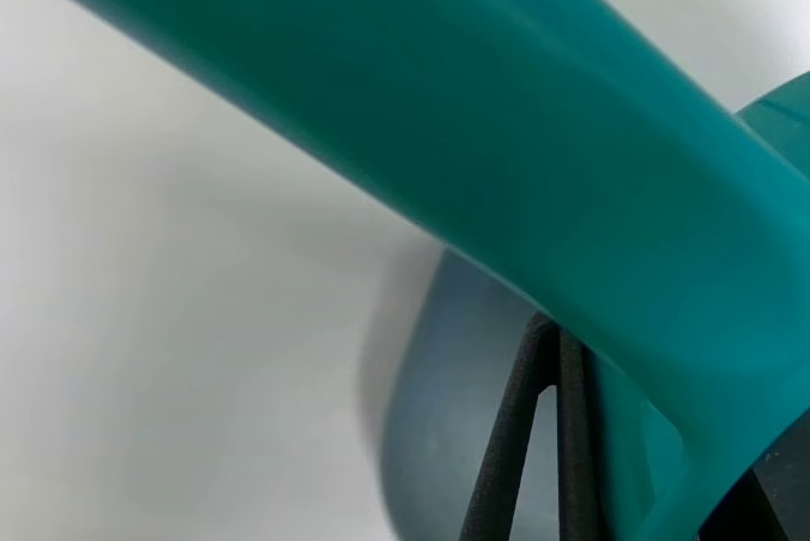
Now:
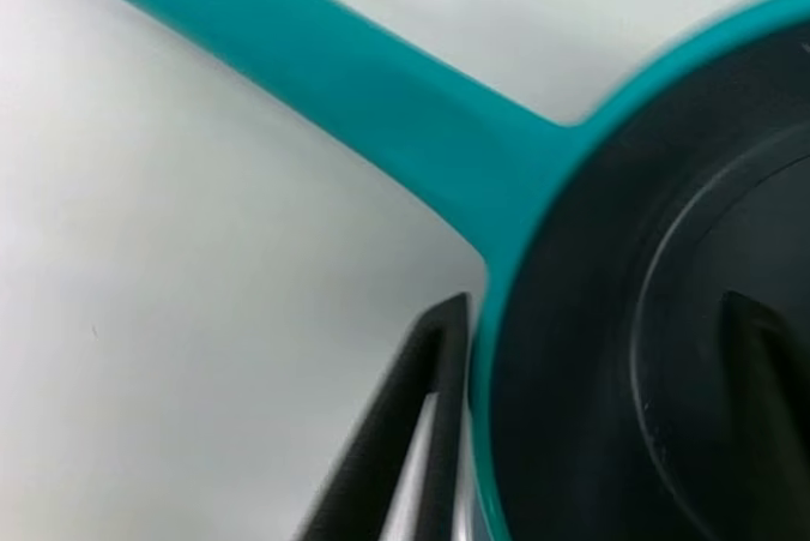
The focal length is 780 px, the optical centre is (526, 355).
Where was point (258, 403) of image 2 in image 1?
[234, 404]
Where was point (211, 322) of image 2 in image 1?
[195, 338]
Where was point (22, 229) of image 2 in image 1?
[43, 269]
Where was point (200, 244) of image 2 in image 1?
[186, 276]
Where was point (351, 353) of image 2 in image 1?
[309, 360]
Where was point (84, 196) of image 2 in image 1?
[93, 241]
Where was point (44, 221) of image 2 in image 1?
[61, 262]
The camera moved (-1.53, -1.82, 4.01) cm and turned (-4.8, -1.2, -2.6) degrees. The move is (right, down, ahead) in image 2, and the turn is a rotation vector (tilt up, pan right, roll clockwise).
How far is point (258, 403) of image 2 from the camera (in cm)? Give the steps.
Match in image 1: (234, 404)
Lens distortion: small
Without the rotation = (234, 404) rotated by (4.8, 1.2, 2.6) degrees = (252, 326)
Shift in y = 326 − 403 = -77 px
Pixels from centre = 326 − 355 = -29 px
Depth = (focal length × move down − pixels from centre × move ahead) / shift = (780 × (-1.82) − (-29) × 4.01) / (-77) = (-1419.6 − (-116.29)) / (-77) = -1303.31 / (-77) = 16.9 cm
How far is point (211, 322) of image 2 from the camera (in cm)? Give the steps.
Match in image 1: (195, 338)
Lens distortion: small
Without the rotation = (195, 338) rotated by (4.8, 1.2, 2.6) degrees = (215, 258)
Shift in y = 258 − 322 = -64 px
Pixels from centre = 258 − 355 = -97 px
Depth = (focal length × move down − pixels from centre × move ahead) / shift = (780 × (-1.82) − (-97) × 4.01) / (-64) = (-1419.6 − (-388.97)) / (-64) = -1030.63 / (-64) = 16.1 cm
